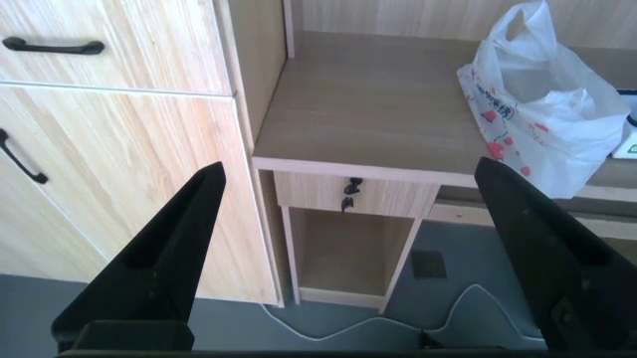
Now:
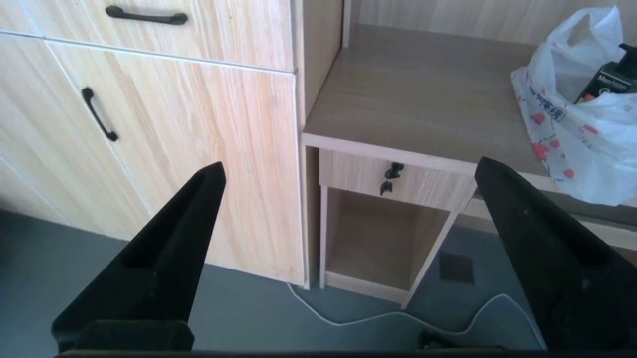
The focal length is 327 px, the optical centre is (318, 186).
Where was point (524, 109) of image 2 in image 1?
[474, 108]
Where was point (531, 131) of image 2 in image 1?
[484, 130]
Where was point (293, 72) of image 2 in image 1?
[232, 95]
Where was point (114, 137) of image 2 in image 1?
[43, 179]
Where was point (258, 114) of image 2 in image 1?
[201, 142]
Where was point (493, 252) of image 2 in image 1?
[461, 243]
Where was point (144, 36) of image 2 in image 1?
[57, 68]
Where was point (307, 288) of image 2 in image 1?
[282, 307]
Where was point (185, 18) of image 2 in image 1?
[101, 46]
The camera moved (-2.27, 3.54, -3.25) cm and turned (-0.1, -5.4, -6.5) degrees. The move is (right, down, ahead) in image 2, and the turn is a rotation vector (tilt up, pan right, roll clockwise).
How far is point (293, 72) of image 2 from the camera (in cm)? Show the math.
Same point in image 1: (232, 95)
Lens distortion: small
With the camera's turn undone = (232, 95) rotated by (0.1, 5.4, 6.5) degrees = (275, 89)
Parallax in x = 275 − 293 = -18 px
Pixels from centre = 275 − 318 = -43 px
Depth = (focal length × move right − pixels from centre × move ahead) / parallax = (327 × (-2.27) − (-43) × (-3.25)) / (-18) = (-742.29 − 139.75) / (-18) = -882.04 / (-18) = 49.0 cm
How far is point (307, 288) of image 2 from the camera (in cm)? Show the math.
Same point in image 1: (282, 307)
Lens distortion: small
With the camera's turn undone = (282, 307) rotated by (0.1, 5.4, 6.5) degrees = (300, 302)
Parallax in y = 302 − 288 = 14 px
Pixels from centre = 302 − 186 = 116 px
Depth = (focal length × move down − pixels from centre × move ahead) / parallax = (327 × 3.54 − 116 × (-3.25)) / 14 = (1157.58 − (-377)) / 14 = 1534.58 / 14 = 109.6 cm
